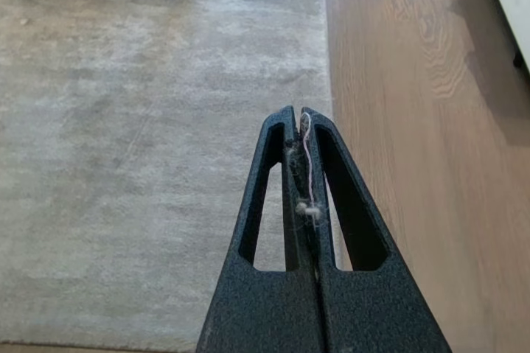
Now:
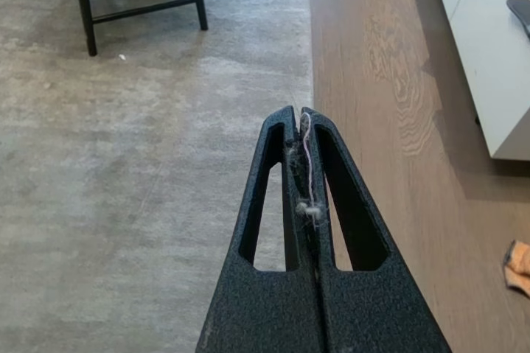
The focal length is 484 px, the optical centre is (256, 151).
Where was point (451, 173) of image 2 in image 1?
[489, 117]
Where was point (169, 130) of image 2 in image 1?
[163, 69]
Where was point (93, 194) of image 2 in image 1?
[72, 136]
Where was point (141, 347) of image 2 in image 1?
[124, 308]
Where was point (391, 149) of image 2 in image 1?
[419, 91]
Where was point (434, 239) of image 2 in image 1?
[474, 189]
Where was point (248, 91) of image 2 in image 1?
[254, 29]
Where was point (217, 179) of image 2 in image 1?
[217, 121]
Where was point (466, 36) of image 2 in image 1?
out of view
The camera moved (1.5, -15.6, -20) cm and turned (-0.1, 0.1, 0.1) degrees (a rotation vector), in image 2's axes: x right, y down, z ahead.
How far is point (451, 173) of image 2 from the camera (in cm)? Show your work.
In image 1: (489, 117)
Lens distortion: small
Without the rotation = (489, 117) rotated by (0.1, -0.1, -0.1) degrees = (488, 116)
Shift in y = 116 − 173 = -57 px
Pixels from centre = 116 − 151 = -35 px
Depth = (focal length × move down − pixels from centre × move ahead) / shift = (484 × (-15.6) − (-35) × (-20)) / (-57) = (-7550.4 − 700) / (-57) = -8250.4 / (-57) = 144.7 cm
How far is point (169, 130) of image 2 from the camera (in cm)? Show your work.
In image 1: (163, 69)
Lens distortion: small
Without the rotation = (163, 69) rotated by (0.1, -0.1, -0.1) degrees = (162, 68)
Shift in y = 68 − 130 = -62 px
Pixels from centre = 68 − 151 = -83 px
Depth = (focal length × move down − pixels from centre × move ahead) / shift = (484 × (-15.6) − (-83) × (-20)) / (-62) = (-7550.4 − 1660) / (-62) = -9210.4 / (-62) = 148.6 cm
